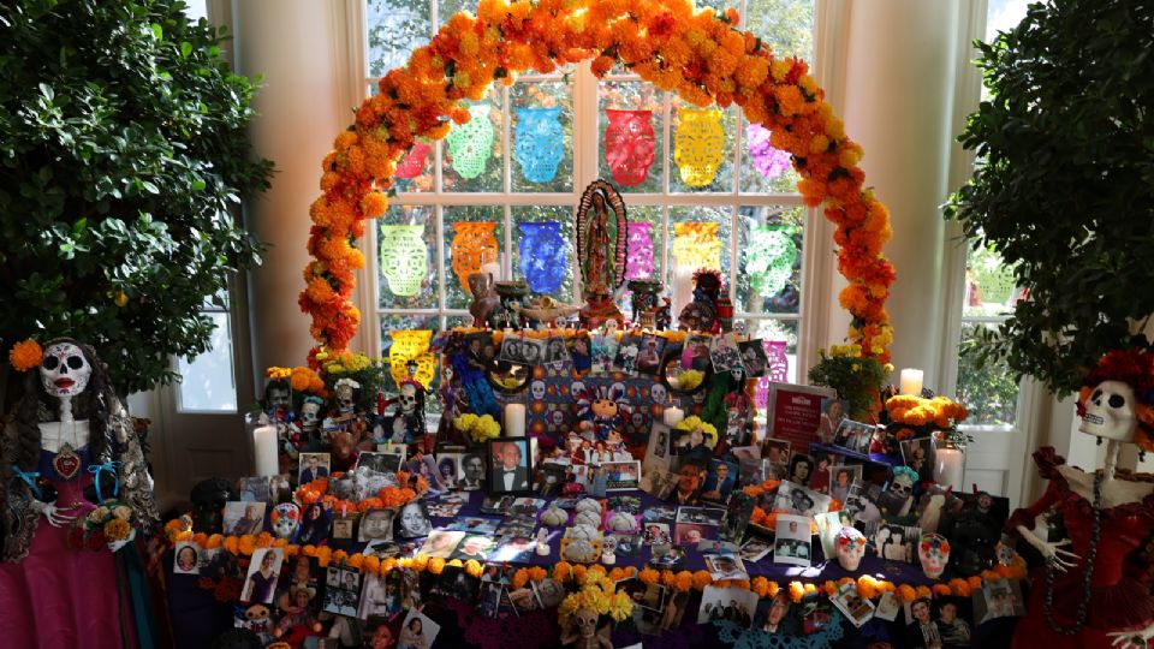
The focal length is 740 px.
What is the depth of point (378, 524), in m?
2.904
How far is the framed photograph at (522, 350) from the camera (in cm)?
350.2
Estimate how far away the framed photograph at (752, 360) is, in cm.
341.4
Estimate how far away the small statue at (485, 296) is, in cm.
359.4
